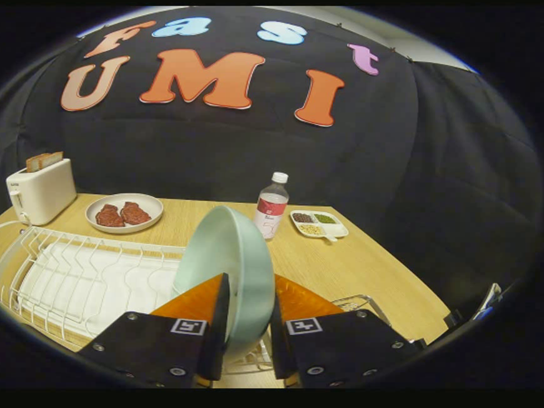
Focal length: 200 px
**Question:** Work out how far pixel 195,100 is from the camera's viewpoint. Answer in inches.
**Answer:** 19.0

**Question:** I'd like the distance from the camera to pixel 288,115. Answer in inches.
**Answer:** 22.8

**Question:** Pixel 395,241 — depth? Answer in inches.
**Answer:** 33.8

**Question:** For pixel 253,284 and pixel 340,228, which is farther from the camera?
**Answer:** pixel 340,228

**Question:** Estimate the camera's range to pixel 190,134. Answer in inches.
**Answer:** 20.9

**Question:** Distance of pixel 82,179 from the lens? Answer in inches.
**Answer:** 18.7

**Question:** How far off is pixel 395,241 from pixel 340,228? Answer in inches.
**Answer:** 20.6

